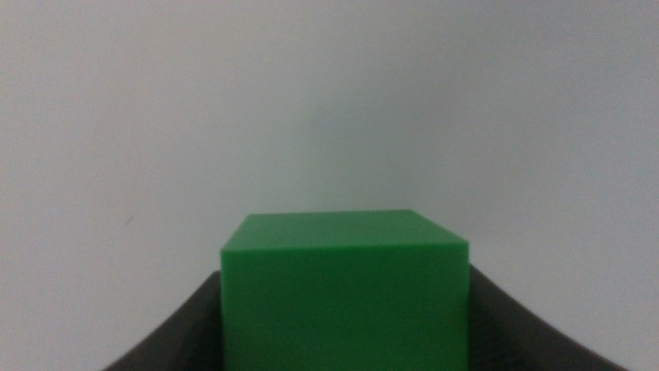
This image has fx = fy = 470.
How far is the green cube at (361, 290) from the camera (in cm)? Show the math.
Real size ≈ 5.2 cm
Edges: (221, 290), (467, 290)
Apparent size = 467 − 221 = 246 px
Depth = focal length × real size / apparent size = 470 × 5.2 / 246 = 9.9 cm
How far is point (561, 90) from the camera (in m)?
0.18
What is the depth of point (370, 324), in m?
0.09
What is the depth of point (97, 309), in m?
0.17
